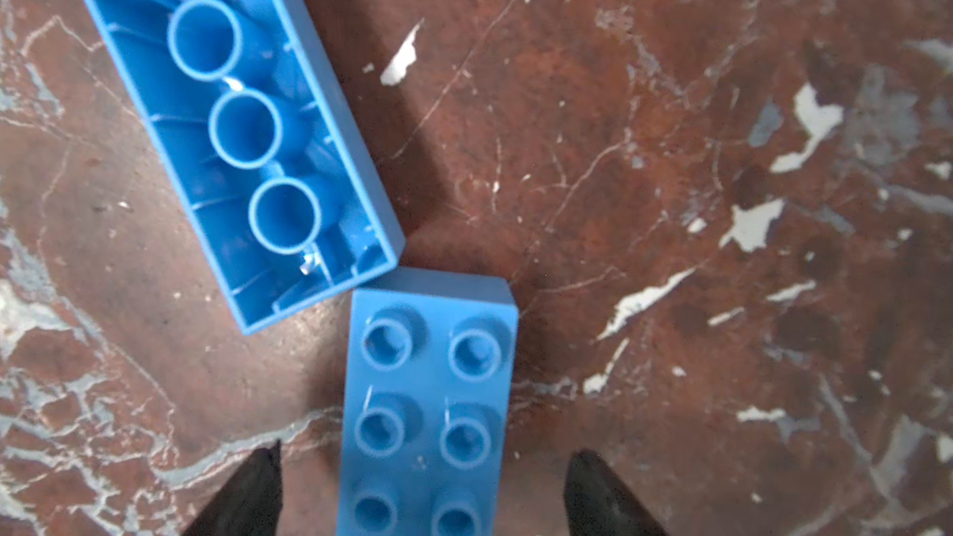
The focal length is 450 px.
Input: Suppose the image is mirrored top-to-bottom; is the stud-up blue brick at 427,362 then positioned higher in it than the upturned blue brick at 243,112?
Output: Yes.
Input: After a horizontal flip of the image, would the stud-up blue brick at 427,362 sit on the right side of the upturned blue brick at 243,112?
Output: No.
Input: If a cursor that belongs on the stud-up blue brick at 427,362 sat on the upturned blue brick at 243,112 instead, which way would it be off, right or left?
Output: Left.
